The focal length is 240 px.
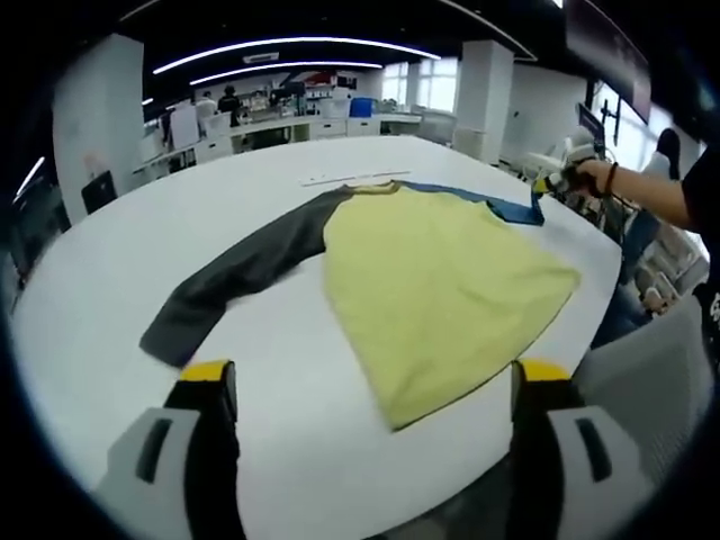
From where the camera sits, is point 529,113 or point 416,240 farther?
point 529,113

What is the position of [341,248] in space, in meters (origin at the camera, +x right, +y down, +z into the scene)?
(-0.039, -0.023, 0.323)

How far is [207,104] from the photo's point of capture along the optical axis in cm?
263.3

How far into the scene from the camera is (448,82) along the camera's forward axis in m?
4.184

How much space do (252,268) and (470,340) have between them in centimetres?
26.8

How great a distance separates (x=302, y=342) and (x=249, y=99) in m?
6.018

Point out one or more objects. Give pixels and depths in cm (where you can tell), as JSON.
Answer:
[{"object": "white table", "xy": [124, 280]}, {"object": "blue sleeve", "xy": [495, 205], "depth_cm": 47.6}, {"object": "dark grey sleeve", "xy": [242, 270], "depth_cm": 27.0}]

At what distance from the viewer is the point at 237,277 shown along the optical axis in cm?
25.8

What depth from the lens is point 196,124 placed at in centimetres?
148.1

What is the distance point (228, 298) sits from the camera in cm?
24.3

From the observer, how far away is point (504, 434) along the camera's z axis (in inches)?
5.37

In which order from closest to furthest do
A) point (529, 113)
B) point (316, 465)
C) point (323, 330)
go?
1. point (316, 465)
2. point (323, 330)
3. point (529, 113)

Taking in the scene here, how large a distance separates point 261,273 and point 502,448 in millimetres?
314

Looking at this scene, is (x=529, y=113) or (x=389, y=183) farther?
(x=529, y=113)

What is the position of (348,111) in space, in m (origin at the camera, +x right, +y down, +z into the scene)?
(-0.247, -1.700, 2.245)

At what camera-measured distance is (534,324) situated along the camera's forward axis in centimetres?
22.6

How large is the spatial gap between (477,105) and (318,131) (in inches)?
128.63

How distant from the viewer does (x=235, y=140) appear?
6.222 feet
